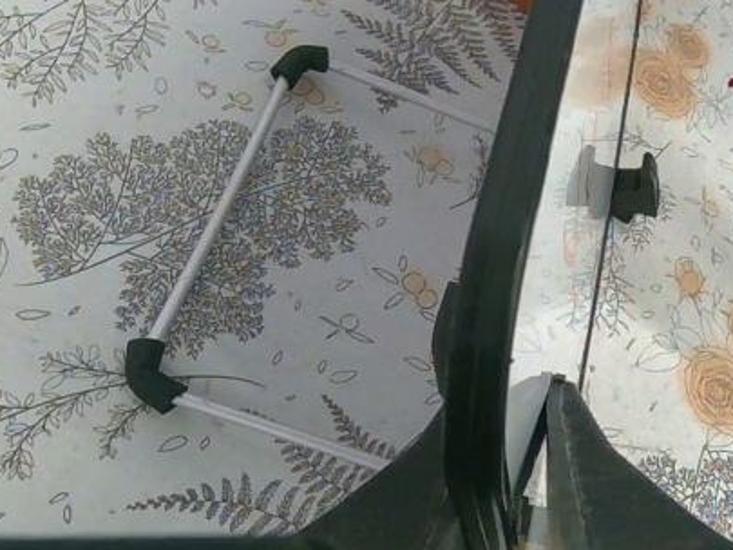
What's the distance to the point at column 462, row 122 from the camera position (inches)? Around 13.6 inches.
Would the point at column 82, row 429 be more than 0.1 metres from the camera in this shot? yep
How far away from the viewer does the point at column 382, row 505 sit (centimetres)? 8.7 centimetres, roughly.
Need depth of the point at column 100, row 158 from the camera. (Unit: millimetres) Roughly 293 millimetres from the viewpoint.
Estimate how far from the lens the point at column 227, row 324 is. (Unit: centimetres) About 27.9 centimetres from the camera.
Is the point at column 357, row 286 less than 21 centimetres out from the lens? nope
